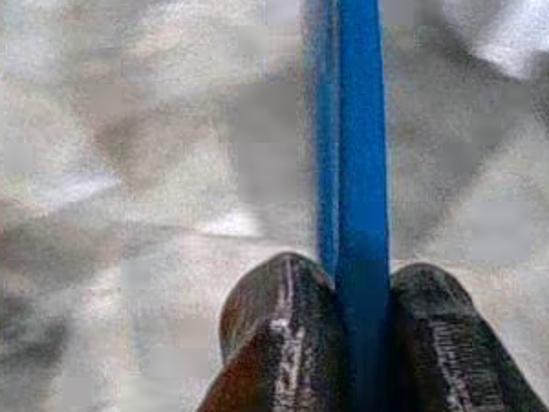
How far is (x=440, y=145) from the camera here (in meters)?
0.98

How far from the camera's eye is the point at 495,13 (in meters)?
0.82

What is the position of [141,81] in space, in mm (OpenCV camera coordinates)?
(-166, -155, 962)

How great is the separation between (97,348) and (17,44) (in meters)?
0.40

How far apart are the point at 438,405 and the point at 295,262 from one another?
0.090ft

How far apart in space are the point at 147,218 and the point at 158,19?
28.7 centimetres

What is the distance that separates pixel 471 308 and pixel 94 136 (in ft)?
2.87

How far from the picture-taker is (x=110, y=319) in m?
0.83

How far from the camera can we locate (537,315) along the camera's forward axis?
35.13 inches

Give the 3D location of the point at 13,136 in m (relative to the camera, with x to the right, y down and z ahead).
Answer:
(-0.308, -0.081, 0.902)

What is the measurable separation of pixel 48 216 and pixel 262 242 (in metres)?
0.25

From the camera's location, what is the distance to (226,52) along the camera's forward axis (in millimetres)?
1002

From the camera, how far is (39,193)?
2.878 ft

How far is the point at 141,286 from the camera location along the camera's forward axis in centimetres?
84.8

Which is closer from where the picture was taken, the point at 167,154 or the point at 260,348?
the point at 260,348

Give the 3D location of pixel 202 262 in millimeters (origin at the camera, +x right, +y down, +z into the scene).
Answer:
(-83, 67, 871)

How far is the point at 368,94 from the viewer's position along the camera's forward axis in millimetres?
97

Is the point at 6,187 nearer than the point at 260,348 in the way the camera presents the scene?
No

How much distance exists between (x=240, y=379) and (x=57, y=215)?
0.84 m

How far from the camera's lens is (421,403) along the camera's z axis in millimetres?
66
